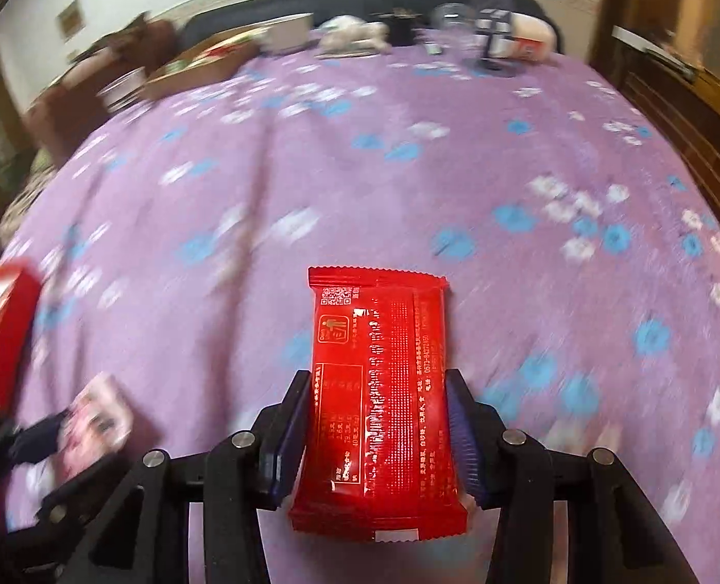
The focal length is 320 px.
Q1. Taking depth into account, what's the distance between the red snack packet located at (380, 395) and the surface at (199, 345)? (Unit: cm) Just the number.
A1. 9.3

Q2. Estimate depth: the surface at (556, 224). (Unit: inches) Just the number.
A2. 6.5

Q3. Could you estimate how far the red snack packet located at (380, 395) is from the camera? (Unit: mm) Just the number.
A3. 104

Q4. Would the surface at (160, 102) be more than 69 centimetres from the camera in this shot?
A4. no

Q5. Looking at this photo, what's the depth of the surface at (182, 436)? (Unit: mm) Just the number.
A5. 114

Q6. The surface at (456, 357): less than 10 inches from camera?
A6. yes

